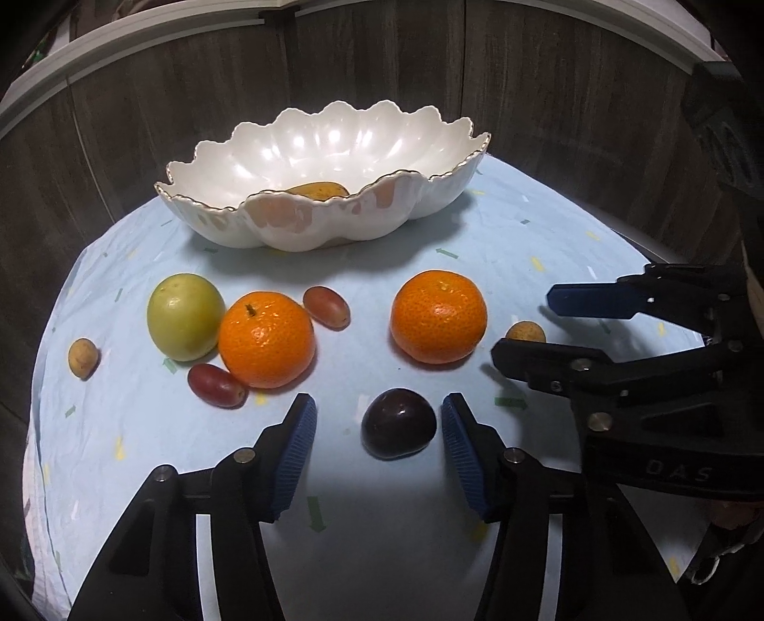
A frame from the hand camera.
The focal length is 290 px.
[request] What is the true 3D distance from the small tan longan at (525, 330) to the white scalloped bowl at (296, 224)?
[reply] Estimated: 12cm.
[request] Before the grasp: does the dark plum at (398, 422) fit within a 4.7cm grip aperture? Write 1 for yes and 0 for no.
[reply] 1
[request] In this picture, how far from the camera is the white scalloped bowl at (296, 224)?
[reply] Maybe 14cm.
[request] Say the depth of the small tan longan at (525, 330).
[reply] 13cm, roughly.
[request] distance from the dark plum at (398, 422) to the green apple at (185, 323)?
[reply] It comes to 11cm.
